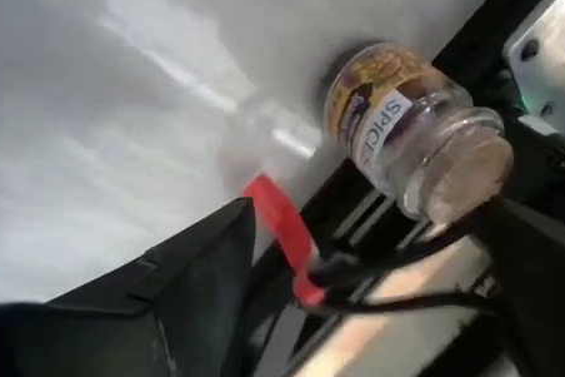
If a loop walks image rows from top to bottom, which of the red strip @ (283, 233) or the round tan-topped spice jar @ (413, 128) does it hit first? the round tan-topped spice jar
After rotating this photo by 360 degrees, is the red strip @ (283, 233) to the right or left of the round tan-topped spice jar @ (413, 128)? left
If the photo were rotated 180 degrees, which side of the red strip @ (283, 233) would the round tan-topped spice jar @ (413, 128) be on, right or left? left
